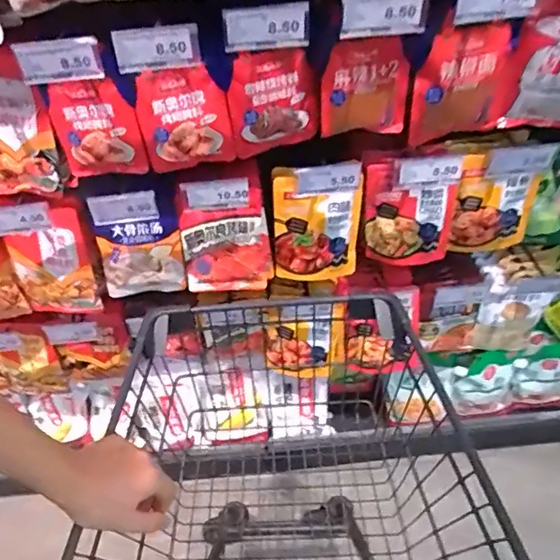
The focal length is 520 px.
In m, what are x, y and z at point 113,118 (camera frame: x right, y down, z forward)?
(-0.239, -0.229, 0.747)

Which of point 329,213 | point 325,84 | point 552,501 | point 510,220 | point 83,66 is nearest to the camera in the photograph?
point 83,66

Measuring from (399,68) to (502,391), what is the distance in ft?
2.774

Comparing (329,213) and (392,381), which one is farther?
(392,381)

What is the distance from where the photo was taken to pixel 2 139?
78.6 centimetres

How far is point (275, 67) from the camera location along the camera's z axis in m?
0.736

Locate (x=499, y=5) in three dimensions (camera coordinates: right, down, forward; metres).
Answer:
(0.279, -0.348, 0.716)

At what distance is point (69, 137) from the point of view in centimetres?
77.0

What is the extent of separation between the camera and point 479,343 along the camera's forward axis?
117.0cm

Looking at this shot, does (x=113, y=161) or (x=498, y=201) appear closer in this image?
(x=113, y=161)

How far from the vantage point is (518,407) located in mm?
1317

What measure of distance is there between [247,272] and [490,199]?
442 millimetres

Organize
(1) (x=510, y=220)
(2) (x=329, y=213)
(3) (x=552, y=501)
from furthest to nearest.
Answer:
1. (3) (x=552, y=501)
2. (1) (x=510, y=220)
3. (2) (x=329, y=213)

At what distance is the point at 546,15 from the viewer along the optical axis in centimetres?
79.5

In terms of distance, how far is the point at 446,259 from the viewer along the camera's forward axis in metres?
1.101

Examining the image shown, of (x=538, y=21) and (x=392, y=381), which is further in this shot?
(x=392, y=381)

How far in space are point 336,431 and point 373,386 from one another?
6.09 inches

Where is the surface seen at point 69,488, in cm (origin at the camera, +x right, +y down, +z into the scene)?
(-19.3, 19.2, 45.0)

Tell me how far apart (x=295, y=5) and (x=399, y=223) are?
42.3cm

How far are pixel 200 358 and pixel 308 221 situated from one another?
1.398ft

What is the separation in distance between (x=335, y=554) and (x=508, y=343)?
0.632 metres

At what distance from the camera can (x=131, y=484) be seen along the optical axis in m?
0.484

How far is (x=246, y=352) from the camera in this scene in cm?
111.4
